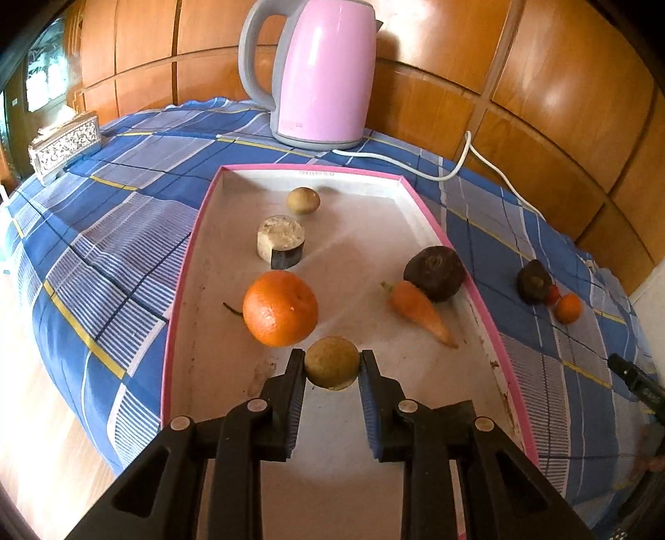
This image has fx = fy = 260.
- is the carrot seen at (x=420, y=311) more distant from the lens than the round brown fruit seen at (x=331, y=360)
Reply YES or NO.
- YES
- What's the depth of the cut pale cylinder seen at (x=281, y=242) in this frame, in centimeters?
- The cut pale cylinder seen at (x=281, y=242) sits about 16.2 centimeters away.
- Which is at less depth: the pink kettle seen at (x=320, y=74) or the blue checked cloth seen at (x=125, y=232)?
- The blue checked cloth is closer to the camera.
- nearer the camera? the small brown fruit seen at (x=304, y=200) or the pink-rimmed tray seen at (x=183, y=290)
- The pink-rimmed tray sits closer.
